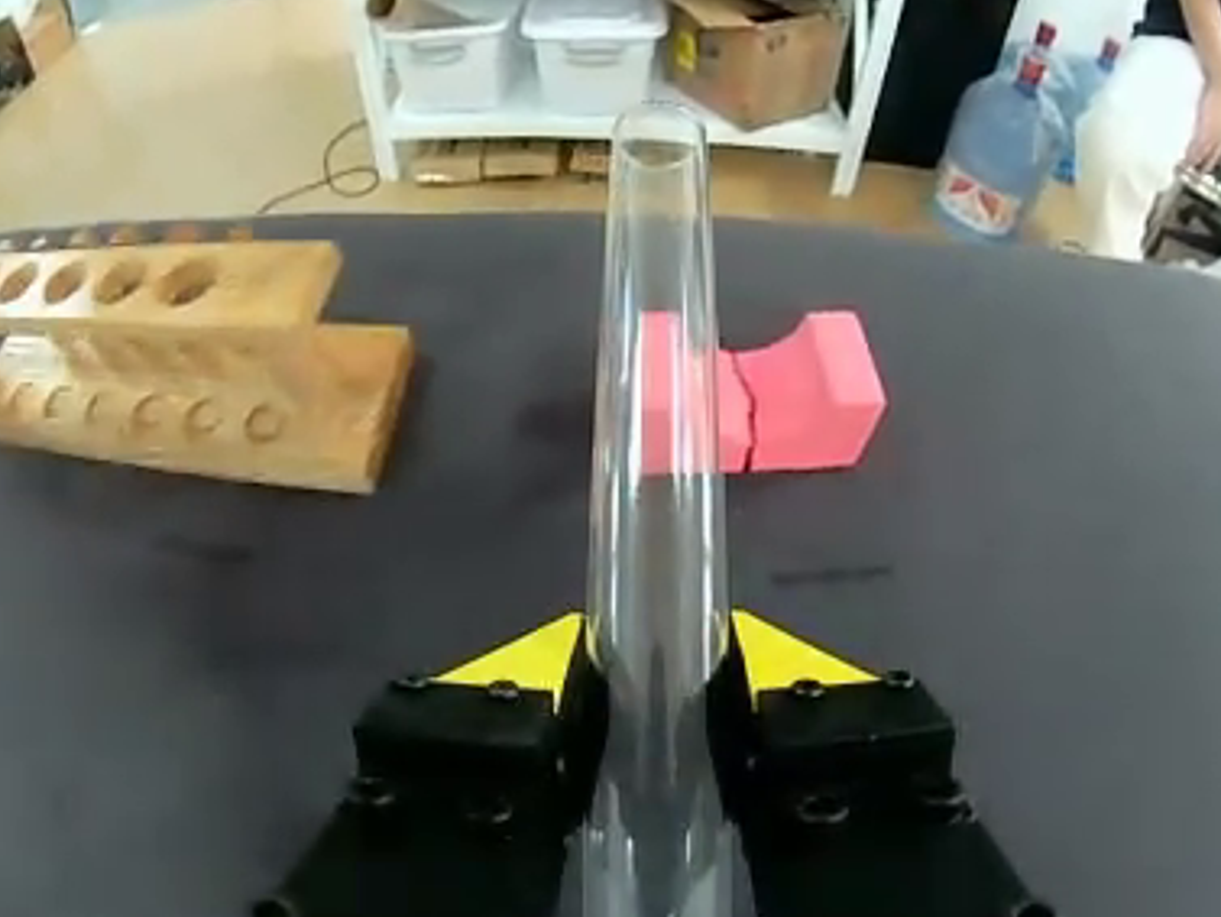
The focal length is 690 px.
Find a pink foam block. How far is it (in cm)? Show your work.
Location: (817, 396)
Edge pixels: (803, 320), (822, 468)
Apparent size = sqrt((822 - 803)^2 + (468 - 320)^2) = 149 px
Physical size ≈ 5.2 cm
Distance = focal length * physical size / apparent size = 690 * 5.2 / 149 = 24.1 cm
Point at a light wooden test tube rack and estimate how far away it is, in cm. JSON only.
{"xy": [195, 361], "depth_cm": 19.6}
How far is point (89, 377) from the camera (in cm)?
21.3
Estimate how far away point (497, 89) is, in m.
1.416
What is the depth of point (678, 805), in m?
0.088
